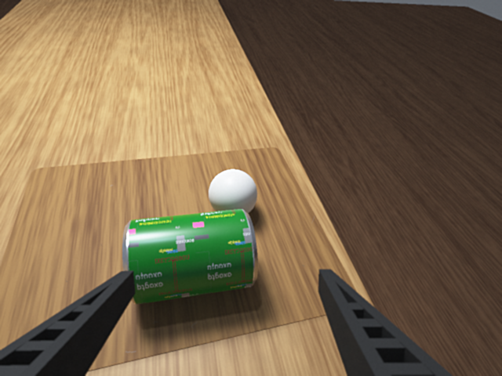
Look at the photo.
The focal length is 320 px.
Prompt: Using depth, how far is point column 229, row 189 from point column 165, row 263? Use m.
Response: 0.116

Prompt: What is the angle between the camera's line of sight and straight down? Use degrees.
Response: 47

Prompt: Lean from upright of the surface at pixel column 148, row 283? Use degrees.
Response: 24

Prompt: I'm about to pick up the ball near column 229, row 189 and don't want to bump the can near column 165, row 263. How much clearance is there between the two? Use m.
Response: 0.018

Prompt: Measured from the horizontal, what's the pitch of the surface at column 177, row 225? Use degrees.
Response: 7

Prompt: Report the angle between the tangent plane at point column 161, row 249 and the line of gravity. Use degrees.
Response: 65

